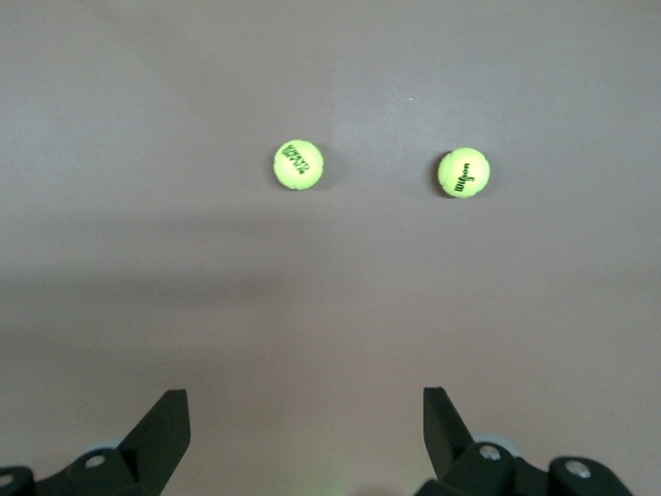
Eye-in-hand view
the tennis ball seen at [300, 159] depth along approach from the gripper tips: 388 mm.
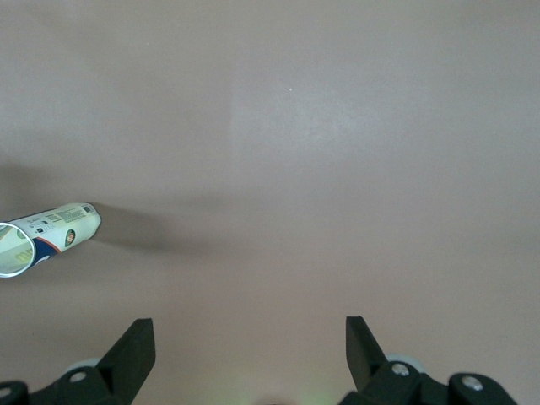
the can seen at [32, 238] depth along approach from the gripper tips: 266 mm.
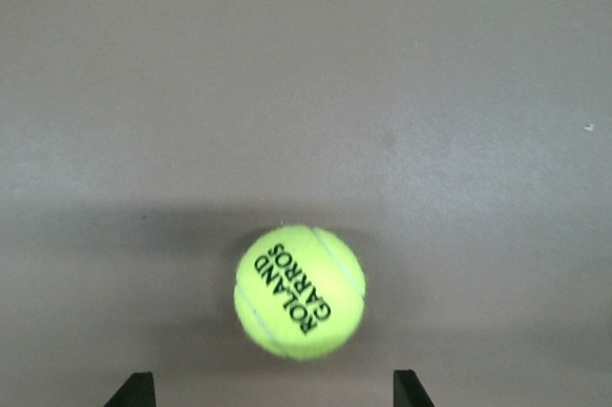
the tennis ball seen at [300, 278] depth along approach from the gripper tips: 28 mm.
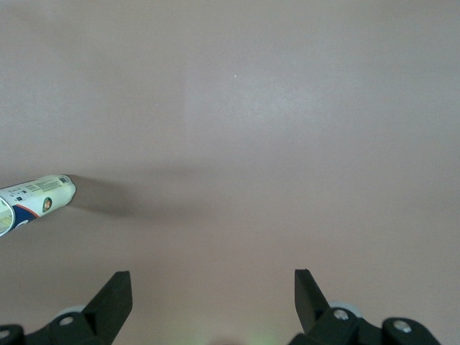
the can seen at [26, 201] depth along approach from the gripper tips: 298 mm.
